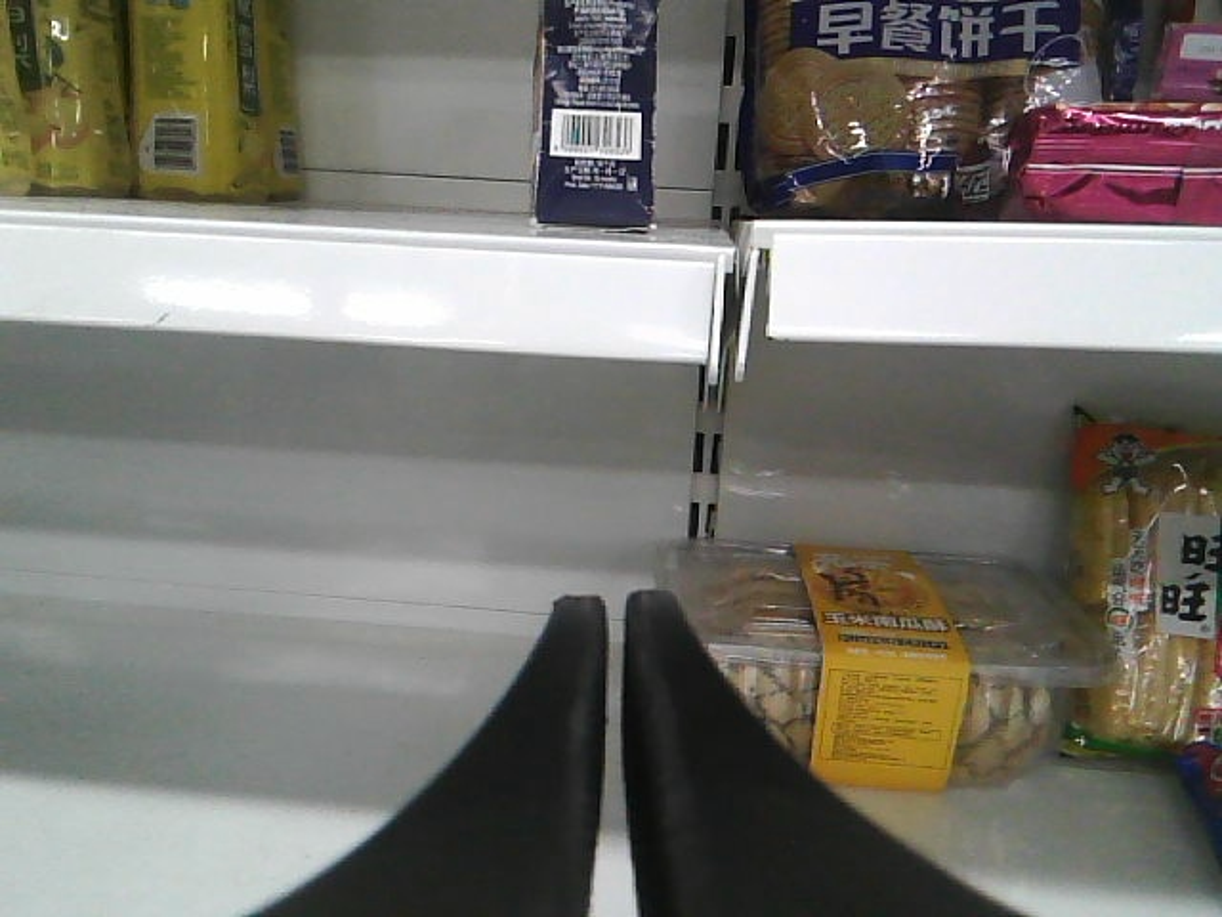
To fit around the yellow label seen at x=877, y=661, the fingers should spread 2.8 inches.
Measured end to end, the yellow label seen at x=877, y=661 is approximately 5.7 inches.
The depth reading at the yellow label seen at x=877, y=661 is 18.6 inches.
